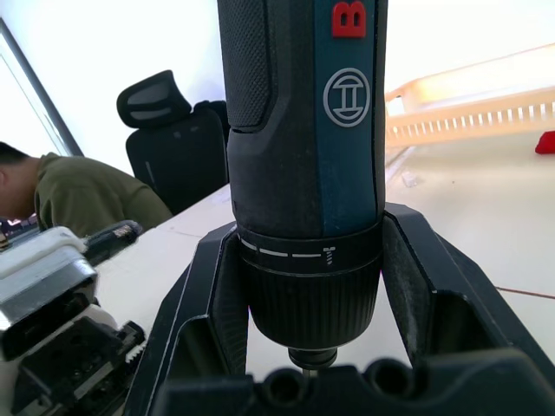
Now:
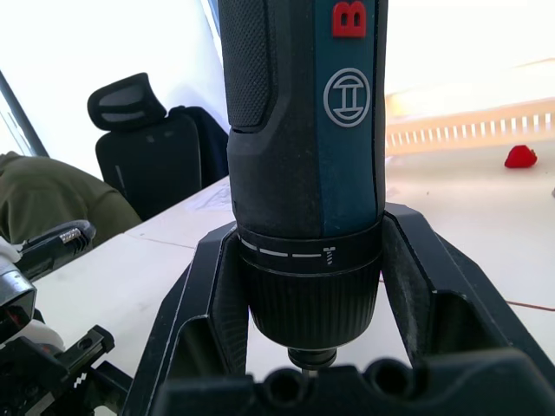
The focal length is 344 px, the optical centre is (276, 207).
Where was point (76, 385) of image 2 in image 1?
[128, 360]
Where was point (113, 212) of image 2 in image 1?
[145, 207]
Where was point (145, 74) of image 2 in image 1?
[170, 71]
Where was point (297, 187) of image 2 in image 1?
moved
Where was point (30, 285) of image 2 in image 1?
[94, 270]
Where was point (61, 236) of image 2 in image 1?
[115, 232]
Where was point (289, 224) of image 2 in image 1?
moved
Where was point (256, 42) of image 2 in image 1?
on the gripper
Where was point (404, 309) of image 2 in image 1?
on the gripper
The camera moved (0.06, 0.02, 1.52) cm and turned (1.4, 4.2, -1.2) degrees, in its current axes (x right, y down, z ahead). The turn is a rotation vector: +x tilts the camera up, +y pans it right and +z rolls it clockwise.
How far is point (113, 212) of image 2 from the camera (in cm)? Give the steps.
Match in image 1: (145, 207)
Lens distortion: small
Without the rotation = (145, 207) rotated by (-1.4, -4.2, 1.2) degrees = (115, 212)
Parallax in x = 115 − 113 = 2 px, too small to triangulate
Depth by eye ≈ 94.3 cm
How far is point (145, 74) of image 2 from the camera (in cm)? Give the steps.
Match in image 1: (170, 71)
Lens distortion: small
Without the rotation = (170, 71) rotated by (-1.4, -4.2, 1.2) degrees = (146, 75)
Parallax in x = 146 − 145 = 1 px, too small to triangulate
Depth by eye ≈ 106.8 cm
